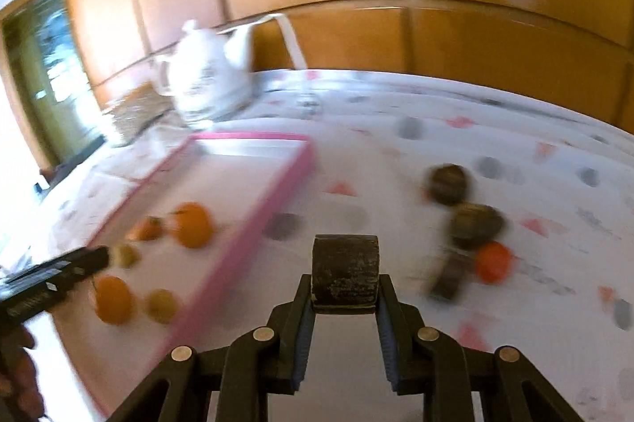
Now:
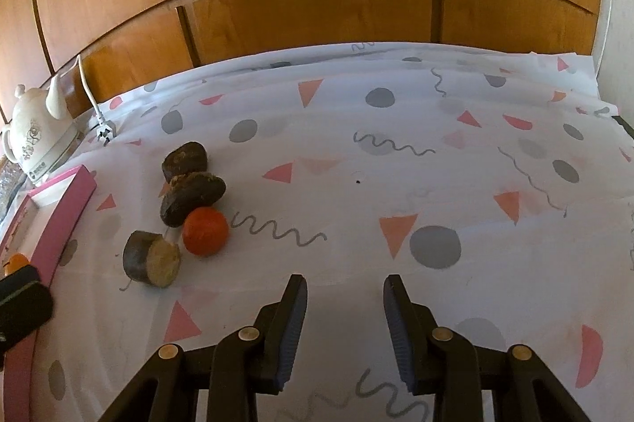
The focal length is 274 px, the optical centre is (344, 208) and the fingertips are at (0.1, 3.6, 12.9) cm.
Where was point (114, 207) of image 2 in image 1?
[355, 197]
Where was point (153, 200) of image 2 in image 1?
[413, 208]
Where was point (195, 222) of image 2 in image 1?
[495, 255]
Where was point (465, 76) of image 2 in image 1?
out of view
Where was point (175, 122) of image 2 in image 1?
[413, 129]
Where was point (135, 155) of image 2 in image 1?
[366, 146]
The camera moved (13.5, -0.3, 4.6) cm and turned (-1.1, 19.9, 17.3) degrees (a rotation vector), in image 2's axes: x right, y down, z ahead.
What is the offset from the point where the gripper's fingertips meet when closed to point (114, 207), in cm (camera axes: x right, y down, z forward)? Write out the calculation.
Same point in image 1: (355, 197)
Lens distortion: too large to triangulate
Estimated depth ≈ 18.6 cm
Right of the camera ≈ -21.1 cm
Down from the camera ≈ 0.0 cm
From the fingertips = (right, down, depth) - fingertips = (-21.1, 0.0, 18.6) - (0.1, 3.6, 12.9) = (-21.2, -3.6, 5.7) cm
If I closed now, would that point be between the fingertips? no
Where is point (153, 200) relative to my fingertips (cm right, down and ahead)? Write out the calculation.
Same point in image 1: (413, 208)
Lens distortion: too large to triangulate
Estimated depth ≈ 19.0 cm
Right of the camera ≈ -16.0 cm
Down from the camera ≈ -0.6 cm
From the fingertips = (right, down, depth) - fingertips = (-16.0, -0.6, 19.0) - (0.1, 3.6, 12.9) = (-16.1, -4.2, 6.1) cm
If I closed now, would that point be between the fingertips? no
